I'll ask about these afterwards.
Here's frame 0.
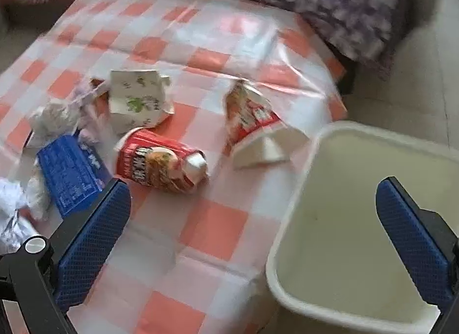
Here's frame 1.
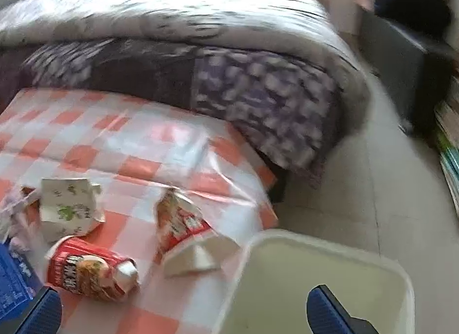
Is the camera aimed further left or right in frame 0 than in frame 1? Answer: left
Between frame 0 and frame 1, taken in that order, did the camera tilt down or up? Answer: up
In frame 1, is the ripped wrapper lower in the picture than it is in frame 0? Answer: yes
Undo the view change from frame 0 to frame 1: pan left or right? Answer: left
